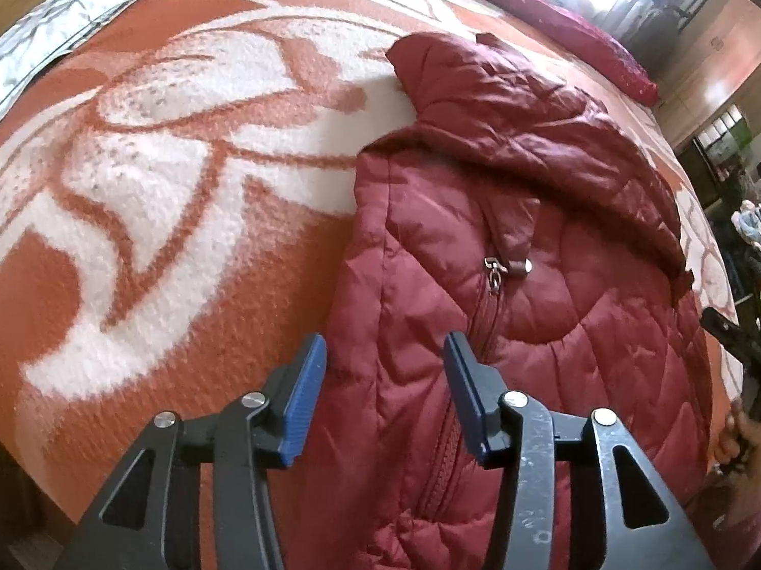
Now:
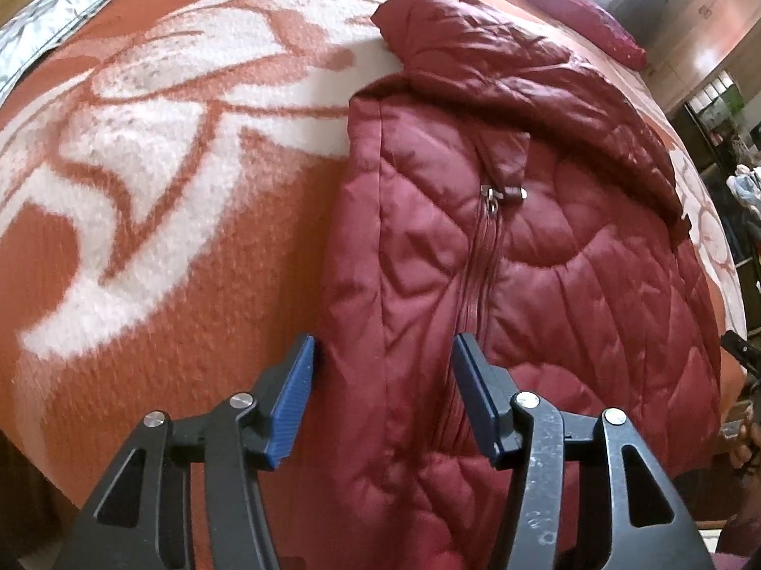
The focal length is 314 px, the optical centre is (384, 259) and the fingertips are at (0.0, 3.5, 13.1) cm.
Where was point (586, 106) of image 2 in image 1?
[598, 164]
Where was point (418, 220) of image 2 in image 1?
[419, 303]
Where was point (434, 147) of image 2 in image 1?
[441, 216]
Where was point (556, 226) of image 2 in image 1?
[556, 299]
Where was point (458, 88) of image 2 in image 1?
[470, 148]
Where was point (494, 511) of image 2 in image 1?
[468, 569]
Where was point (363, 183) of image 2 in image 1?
[366, 259]
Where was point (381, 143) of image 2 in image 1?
[387, 212]
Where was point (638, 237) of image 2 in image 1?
[638, 298]
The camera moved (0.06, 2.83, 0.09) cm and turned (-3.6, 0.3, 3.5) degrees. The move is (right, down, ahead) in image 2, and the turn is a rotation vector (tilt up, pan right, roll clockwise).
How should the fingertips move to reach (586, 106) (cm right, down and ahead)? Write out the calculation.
Same point in image 1: (598, 164)
Lens distortion: too large to triangulate
Depth by eye ≈ 21.0 cm
Right of the camera ≈ 17.8 cm
Down from the camera ≈ -13.5 cm
From the fingertips = (right, down, depth) - fingertips = (17.8, -13.5, 21.0) - (0.0, 3.5, 13.1) = (17.8, -17.0, 7.9) cm
Would closing now pinch that exact spot? no
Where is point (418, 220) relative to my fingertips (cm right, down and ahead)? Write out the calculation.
Same point in image 1: (419, 303)
Lens distortion: small
Without the rotation = (419, 303) rotated by (3.6, -0.3, -3.5) degrees = (419, 281)
Shift in y = 281 - 220 = 61 px
Pixels from centre = 281 - 259 = 22 px
Depth = (focal length × move down - pixels from centre × move ahead) / shift = (314 × 2.83 - 22 × 0.09) / 61 = (888.62 - 1.98) / 61 = 886.64 / 61 = 14.5 cm
Right of the camera = (x - centre x) × depth / focal length = (418 - 384) × 14.5 / 314 = 1.6 cm
Down from the camera = (y - centre y) × depth / focal length = (220 - 259) × 14.5 / 314 = -1.8 cm
From the fingertips = (right, down, depth) - fingertips = (1.6, -1.8, 14.5) - (0.0, 3.5, 13.1) = (1.6, -5.3, 1.4) cm
Would closing now pinch that exact spot? no
